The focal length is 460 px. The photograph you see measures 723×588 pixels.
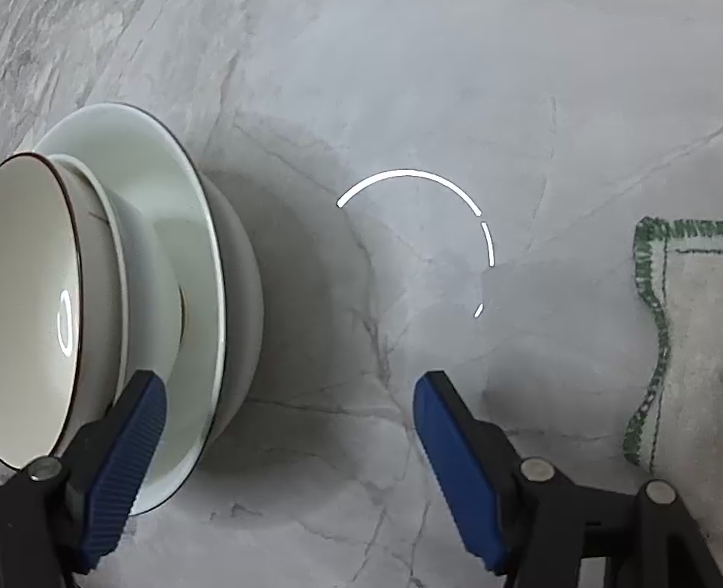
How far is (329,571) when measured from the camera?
0.16 metres

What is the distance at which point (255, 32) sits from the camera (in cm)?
17.5

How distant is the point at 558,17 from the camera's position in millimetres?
134

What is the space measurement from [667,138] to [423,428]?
0.395 ft

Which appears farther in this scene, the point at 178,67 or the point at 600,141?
the point at 178,67

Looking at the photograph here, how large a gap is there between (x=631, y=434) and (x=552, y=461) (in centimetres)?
2.8

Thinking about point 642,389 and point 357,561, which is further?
point 357,561

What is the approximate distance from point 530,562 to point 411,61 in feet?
0.51

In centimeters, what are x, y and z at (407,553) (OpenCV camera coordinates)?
(2.0, 9.4, 14.7)

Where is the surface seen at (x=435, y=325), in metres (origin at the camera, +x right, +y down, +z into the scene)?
(0.024, 0.010, 0.146)

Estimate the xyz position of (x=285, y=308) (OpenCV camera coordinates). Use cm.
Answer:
(-2.8, 0.5, 16.5)

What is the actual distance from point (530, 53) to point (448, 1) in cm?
3.9

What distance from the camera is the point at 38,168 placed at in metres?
0.11

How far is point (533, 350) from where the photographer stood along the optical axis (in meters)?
0.14

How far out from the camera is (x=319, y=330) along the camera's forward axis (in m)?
0.16

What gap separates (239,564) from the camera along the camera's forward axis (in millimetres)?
173

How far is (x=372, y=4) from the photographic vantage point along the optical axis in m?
0.16

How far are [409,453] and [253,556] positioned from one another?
0.09 metres

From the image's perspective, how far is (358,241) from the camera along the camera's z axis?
6.13 inches

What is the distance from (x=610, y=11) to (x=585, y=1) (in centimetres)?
1.0

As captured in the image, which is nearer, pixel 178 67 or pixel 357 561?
pixel 357 561
